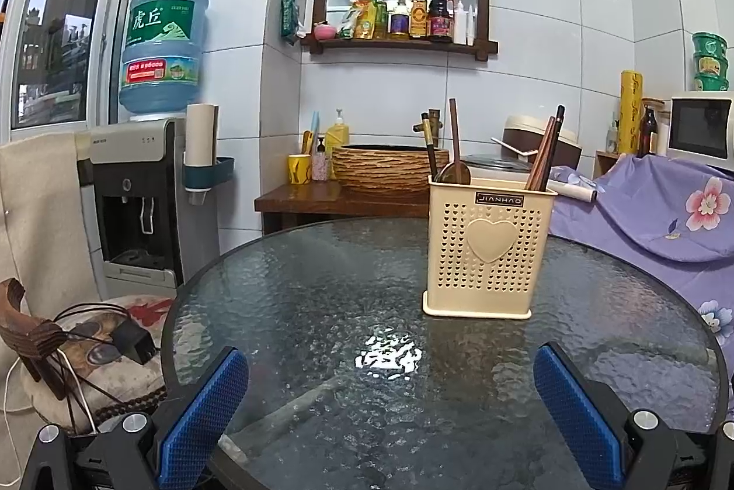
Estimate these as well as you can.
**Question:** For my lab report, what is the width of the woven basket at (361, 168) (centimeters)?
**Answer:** approximately 13.7 cm

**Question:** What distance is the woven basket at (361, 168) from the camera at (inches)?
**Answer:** approximately 40.6 in

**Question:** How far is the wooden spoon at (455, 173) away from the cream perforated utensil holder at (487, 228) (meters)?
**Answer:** approximately 0.076 m

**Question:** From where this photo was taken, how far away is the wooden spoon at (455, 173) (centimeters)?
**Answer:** approximately 40.4 cm

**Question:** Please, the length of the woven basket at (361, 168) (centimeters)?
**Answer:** approximately 29.4 cm

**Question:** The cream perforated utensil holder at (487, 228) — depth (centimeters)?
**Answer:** approximately 37.7 cm

